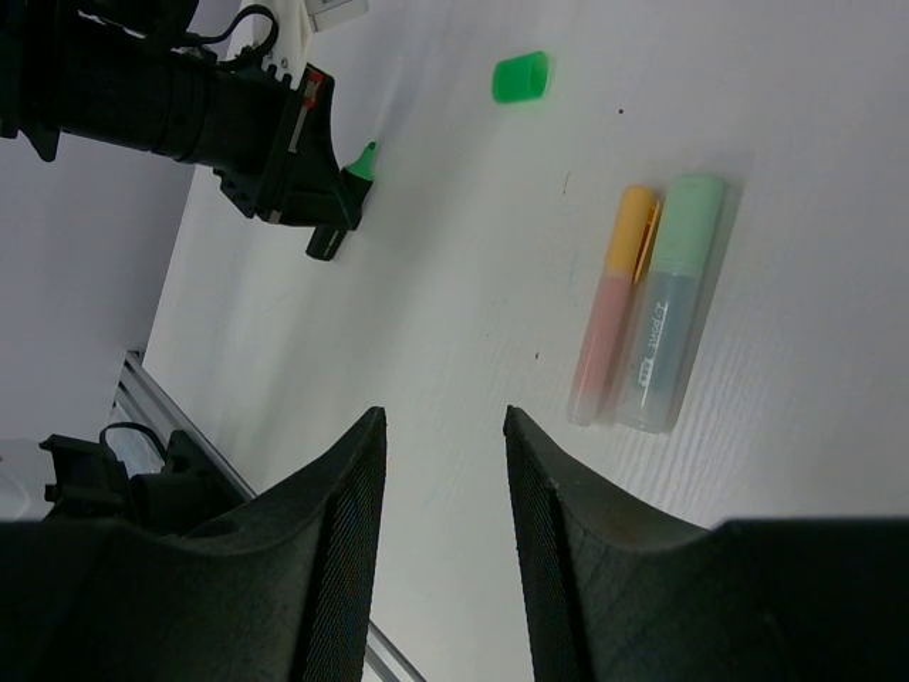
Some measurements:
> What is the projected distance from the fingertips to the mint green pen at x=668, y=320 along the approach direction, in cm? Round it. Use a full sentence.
The mint green pen at x=668, y=320 lies ahead of the gripper tips, along the gripper axis, by 9 centimetres.
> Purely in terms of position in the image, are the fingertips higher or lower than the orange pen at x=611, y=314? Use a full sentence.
The fingertips are lower in the image.
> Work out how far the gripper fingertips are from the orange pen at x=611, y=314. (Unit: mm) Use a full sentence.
The gap between the jaw tips and the orange pen at x=611, y=314 is about 144 millimetres.
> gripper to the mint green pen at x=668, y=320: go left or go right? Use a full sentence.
In the photo, the mint green pen at x=668, y=320 is found to the right of the gripper.
